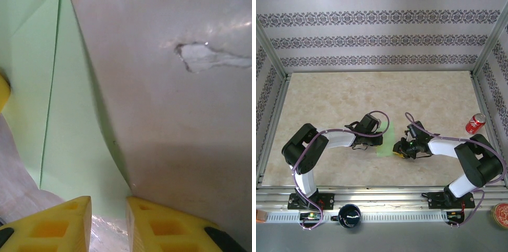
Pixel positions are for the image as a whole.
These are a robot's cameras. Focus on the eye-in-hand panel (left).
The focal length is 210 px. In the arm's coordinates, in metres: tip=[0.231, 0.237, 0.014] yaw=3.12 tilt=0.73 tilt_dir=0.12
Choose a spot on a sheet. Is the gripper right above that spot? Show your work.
Sheet: pixel (72, 120)
Going straight down, the gripper lands at: (117, 199)
Gap right in the image ≈ -0.027 m
Gap up in the image ≈ 0.032 m
Image right, in the arm's axes = (cos(yaw), sin(yaw)) = (cos(3.12), sin(3.12)) = (-1.000, 0.022)
Image up, in the arm's axes = (-sin(yaw), cos(yaw)) = (-0.022, -1.000)
Move = gap right · image right + gap up · image up = -0.027 · (-1.000, 0.022) + 0.032 · (-0.022, -1.000) = (0.026, -0.033) m
Target = tip + move = (0.231, 0.237) + (0.026, -0.033) = (0.257, 0.204) m
Length of the move = √(0.026² + (-0.033)²) = 0.042 m
Lined up (within 0.02 m)? 0.042 ≥ 0.02, so no
